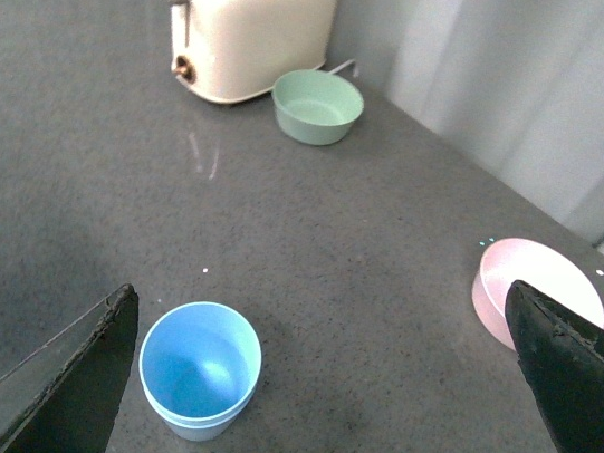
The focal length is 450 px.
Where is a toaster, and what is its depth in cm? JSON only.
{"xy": [247, 25], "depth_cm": 54.7}
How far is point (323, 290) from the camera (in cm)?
44.7
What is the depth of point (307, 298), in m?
0.438
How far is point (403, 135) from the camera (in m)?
0.648
